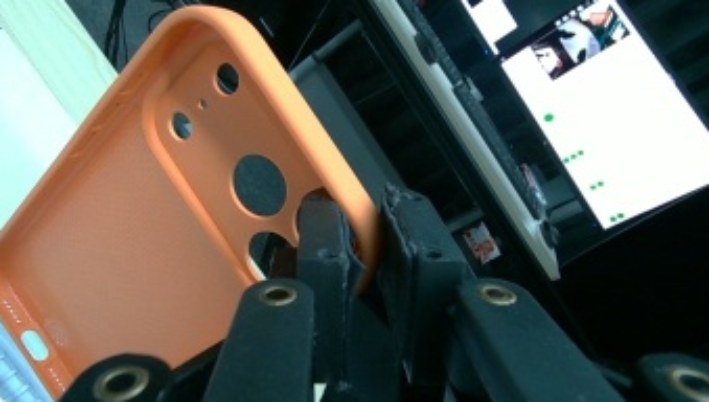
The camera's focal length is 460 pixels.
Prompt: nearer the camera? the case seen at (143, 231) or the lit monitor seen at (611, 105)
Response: case

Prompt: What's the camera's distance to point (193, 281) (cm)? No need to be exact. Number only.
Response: 13

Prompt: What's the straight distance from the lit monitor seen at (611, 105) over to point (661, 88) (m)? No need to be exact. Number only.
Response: 0.12

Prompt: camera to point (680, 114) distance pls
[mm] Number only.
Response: 1240

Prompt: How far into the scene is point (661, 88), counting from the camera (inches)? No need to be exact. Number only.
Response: 49

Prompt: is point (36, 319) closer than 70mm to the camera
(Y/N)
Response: N

